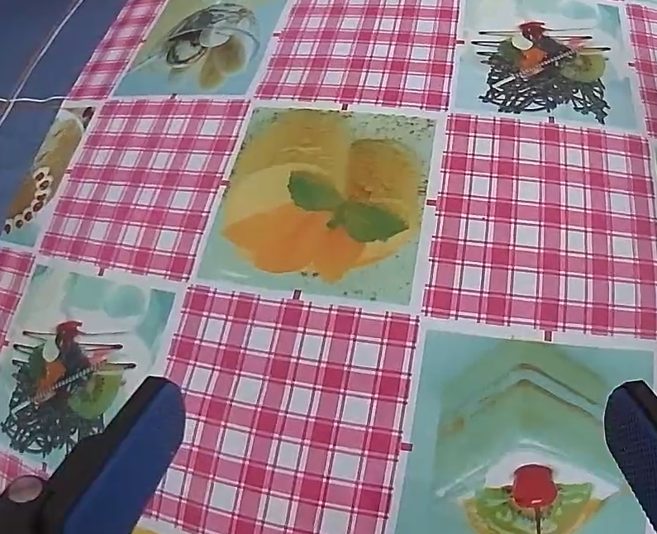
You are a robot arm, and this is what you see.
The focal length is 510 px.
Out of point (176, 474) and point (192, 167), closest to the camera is point (176, 474).
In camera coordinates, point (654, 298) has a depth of twenty-two centimetres.
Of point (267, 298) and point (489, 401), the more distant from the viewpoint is point (267, 298).
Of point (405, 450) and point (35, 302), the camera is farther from point (35, 302).
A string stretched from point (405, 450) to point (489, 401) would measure four centimetres.
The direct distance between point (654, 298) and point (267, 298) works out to twenty centimetres.
